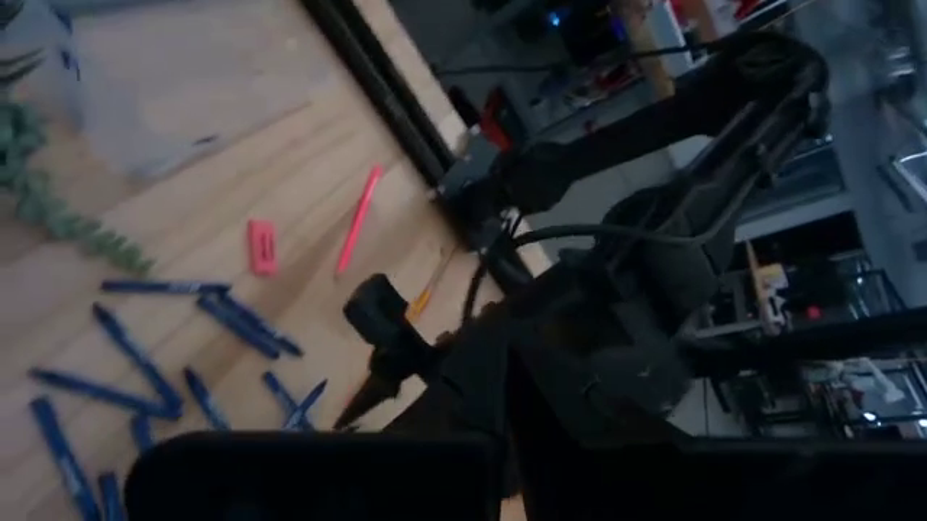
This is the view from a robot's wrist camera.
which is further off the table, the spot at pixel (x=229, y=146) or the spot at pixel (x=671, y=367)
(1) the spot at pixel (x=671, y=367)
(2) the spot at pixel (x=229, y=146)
(1) the spot at pixel (x=671, y=367)
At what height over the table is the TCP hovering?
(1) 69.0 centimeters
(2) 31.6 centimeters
(2) 31.6 centimeters
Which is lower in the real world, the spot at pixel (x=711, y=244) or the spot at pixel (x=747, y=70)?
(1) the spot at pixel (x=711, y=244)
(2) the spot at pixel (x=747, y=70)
(1) the spot at pixel (x=711, y=244)
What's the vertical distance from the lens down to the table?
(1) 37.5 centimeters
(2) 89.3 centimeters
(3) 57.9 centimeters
(1) 37.5 centimeters
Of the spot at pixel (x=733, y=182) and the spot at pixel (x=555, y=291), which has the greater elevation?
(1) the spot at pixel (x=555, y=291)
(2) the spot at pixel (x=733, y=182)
(2) the spot at pixel (x=733, y=182)
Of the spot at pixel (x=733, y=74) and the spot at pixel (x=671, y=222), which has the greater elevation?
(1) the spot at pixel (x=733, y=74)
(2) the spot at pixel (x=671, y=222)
(1) the spot at pixel (x=733, y=74)
